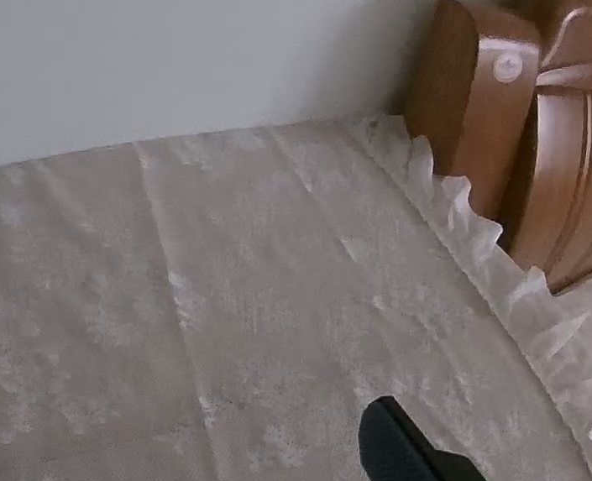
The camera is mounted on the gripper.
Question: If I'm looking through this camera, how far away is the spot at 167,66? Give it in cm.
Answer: 46.8cm

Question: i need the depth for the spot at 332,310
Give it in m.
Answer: 0.415m

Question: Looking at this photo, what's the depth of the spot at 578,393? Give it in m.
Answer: 0.407m

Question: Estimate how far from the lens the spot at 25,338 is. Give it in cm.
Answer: 32.2cm

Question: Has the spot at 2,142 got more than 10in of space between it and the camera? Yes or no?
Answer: yes

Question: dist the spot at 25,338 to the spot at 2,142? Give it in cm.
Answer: 21.3cm

